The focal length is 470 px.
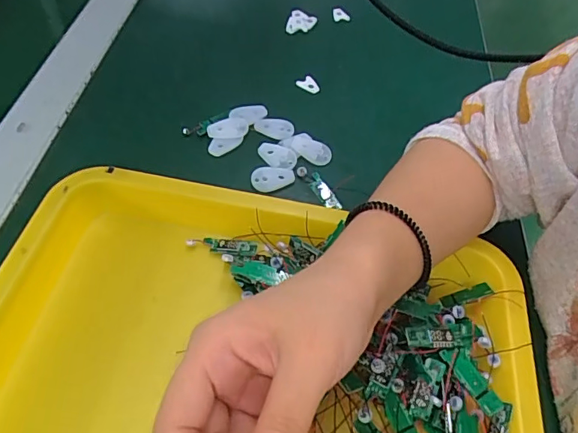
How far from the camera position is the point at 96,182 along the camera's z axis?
1.131 ft

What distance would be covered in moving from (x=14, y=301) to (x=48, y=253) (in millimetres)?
38

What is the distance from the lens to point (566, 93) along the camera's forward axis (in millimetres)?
258

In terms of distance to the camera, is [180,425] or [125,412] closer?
[180,425]

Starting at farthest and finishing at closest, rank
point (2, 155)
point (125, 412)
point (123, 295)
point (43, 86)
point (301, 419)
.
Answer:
point (43, 86), point (2, 155), point (123, 295), point (125, 412), point (301, 419)

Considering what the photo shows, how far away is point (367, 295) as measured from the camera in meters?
0.204

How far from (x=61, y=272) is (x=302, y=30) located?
374mm

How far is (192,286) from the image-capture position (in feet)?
1.101

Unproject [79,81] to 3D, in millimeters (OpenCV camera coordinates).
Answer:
(-198, -127, 447)

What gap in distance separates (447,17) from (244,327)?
0.839m

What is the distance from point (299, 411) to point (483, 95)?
0.244 m

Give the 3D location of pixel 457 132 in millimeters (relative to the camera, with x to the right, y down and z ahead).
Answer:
(114, -57, 320)

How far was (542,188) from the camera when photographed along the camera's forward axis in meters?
0.278

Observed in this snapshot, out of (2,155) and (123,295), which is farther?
(2,155)

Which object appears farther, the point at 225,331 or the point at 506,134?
the point at 506,134

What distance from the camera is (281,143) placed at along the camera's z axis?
1.365 feet

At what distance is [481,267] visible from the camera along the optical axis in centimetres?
32.9

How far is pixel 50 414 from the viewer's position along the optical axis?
0.273m

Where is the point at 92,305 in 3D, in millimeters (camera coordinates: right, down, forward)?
(-130, 59, 313)

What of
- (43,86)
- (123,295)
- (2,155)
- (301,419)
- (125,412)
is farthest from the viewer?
(43,86)

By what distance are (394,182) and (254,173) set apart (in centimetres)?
13.1

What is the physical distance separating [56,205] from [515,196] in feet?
1.011
